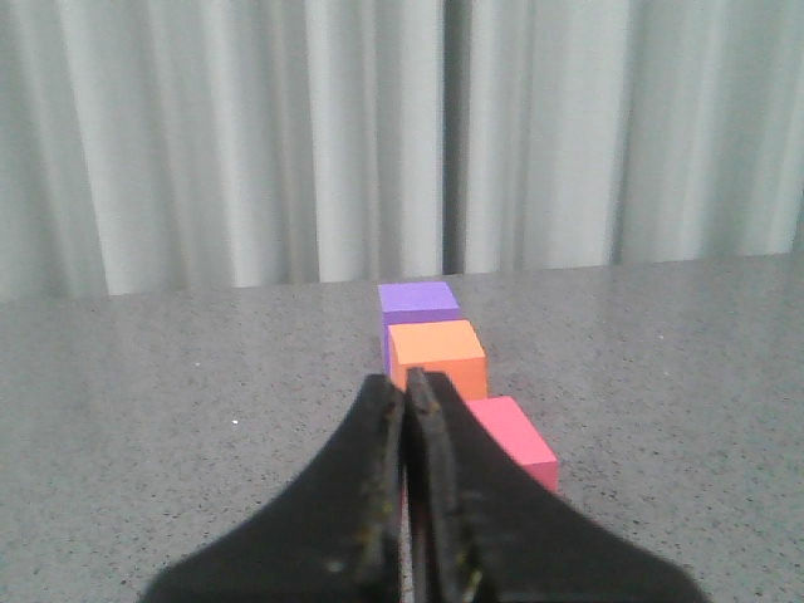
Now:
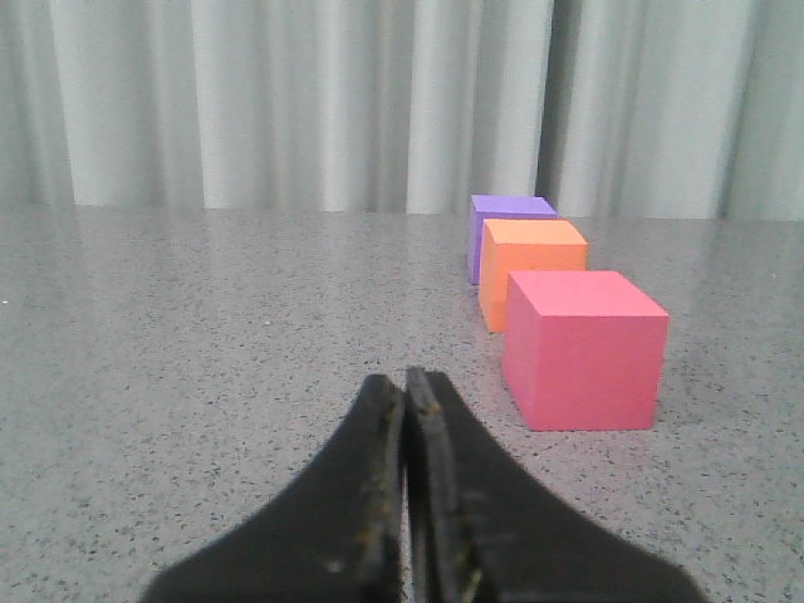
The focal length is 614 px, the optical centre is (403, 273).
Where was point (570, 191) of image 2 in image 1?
[476, 248]
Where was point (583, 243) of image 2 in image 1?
[482, 354]
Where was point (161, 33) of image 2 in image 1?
[45, 125]
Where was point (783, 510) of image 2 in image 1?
out of view
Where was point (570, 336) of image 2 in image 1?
hidden
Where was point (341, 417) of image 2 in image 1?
hidden
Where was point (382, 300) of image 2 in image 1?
[297, 413]
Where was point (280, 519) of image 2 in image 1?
on the gripper
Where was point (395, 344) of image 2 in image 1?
hidden
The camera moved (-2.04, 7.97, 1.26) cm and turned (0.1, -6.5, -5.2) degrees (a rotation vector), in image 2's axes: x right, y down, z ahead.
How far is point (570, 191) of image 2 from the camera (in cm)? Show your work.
In image 1: (476, 248)
Lens distortion: small
With the camera's turn undone = (476, 248) rotated by (-0.1, 6.5, 5.2) degrees = (550, 259)
Disparity in y = 259 − 191 = 68 px
Pixels from centre = 259 − 273 = -14 px
Depth = (focal length × move down − pixels from centre × move ahead) / disparity = (614 × 7.97 − (-14) × 1.26) / 68 = (4893.58 − (-17.64)) / 68 = 4911.22 / 68 = 72.2 cm
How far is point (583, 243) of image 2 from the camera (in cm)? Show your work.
In image 1: (482, 354)
Lens distortion: small
With the camera's turn undone = (482, 354) rotated by (-0.1, 6.5, 5.2) degrees = (546, 367)
Disparity in y = 367 − 243 = 124 px
Pixels from centre = 367 − 273 = 94 px
Depth = (focal length × move down − pixels from centre × move ahead) / disparity = (614 × 7.97 − 94 × 1.26) / 124 = (4893.58 − 118.44) / 124 = 4775.14 / 124 = 38.5 cm
